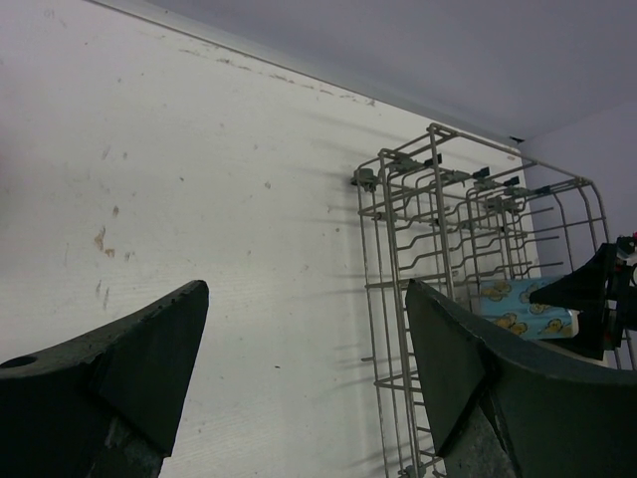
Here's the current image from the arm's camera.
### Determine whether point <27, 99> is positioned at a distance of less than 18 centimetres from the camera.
No.

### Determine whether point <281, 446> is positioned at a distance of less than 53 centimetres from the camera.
Yes.

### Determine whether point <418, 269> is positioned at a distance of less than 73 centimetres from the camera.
Yes.

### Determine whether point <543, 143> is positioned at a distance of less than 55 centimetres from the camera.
No.

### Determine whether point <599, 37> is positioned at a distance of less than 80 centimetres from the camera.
Yes.

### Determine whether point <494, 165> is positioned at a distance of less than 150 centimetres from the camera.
Yes.

